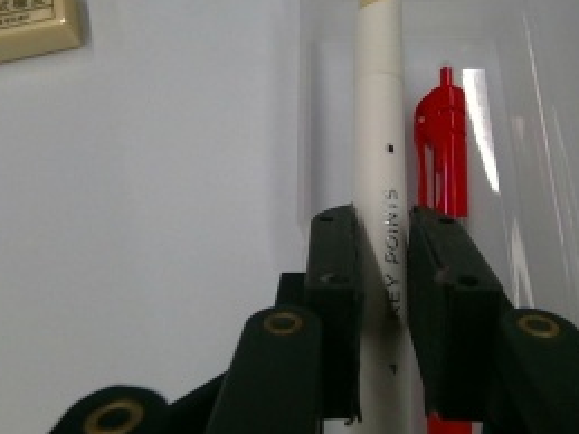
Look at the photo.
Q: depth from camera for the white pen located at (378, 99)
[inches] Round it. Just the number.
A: 4
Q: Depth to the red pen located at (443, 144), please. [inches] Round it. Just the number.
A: 6
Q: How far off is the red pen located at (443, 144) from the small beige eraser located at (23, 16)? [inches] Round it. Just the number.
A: 6
